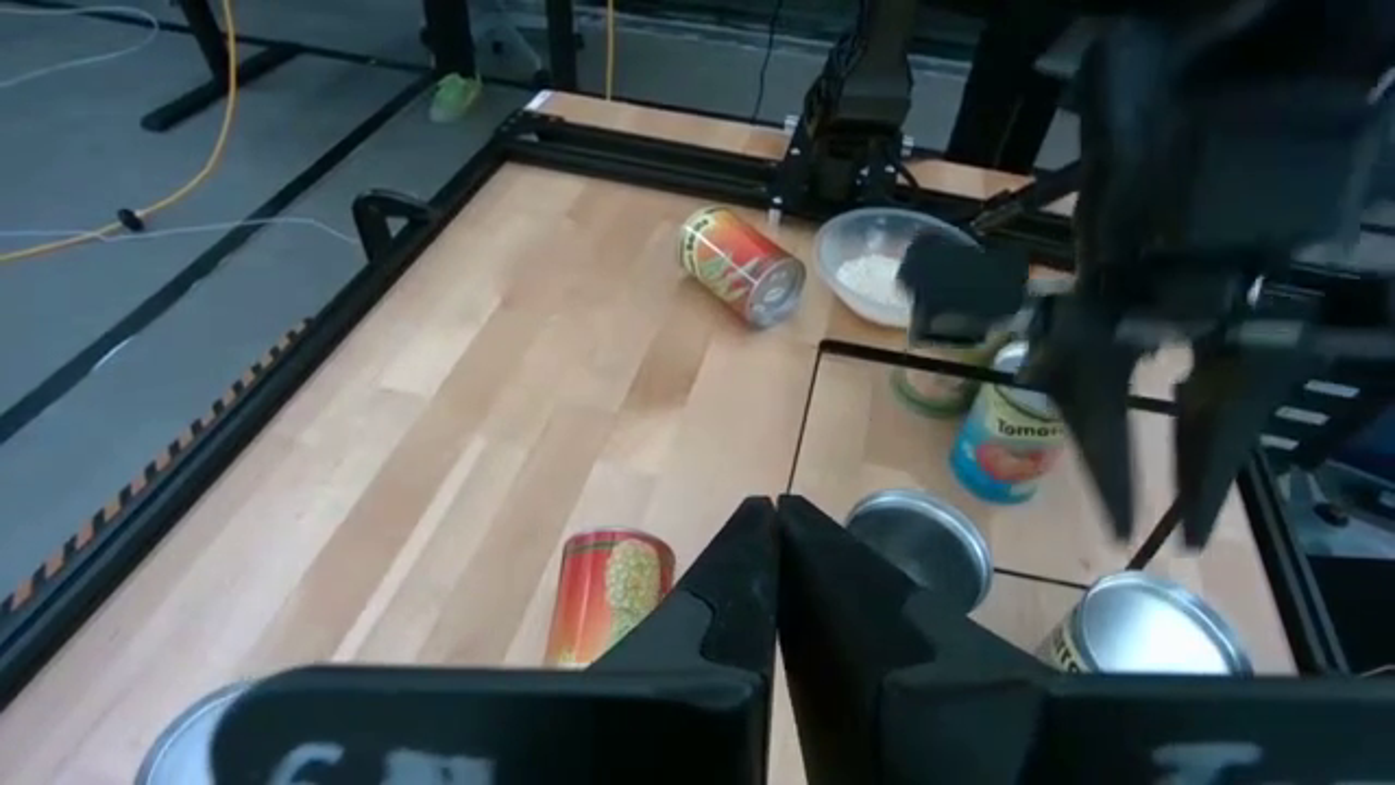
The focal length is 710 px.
- Say someone nudges the silver lid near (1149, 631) straight away from the middle of the picture. Would it slide left or right?
A: right
B: left
- A
- If the two vertical halves of the frame changed places, would the silver lid be found to the right of the centre line?
A: no
B: yes
- A
